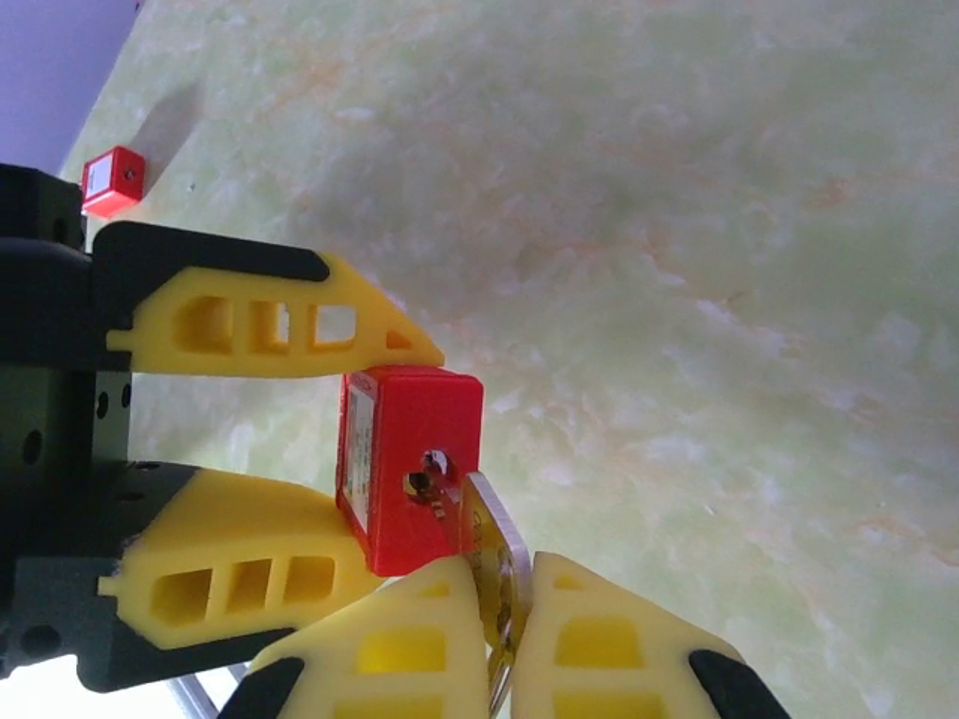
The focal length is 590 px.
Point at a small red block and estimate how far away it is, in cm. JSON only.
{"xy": [114, 176], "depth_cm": 41.4}
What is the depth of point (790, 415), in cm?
20.4
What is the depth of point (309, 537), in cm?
12.0
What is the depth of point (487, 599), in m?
0.077
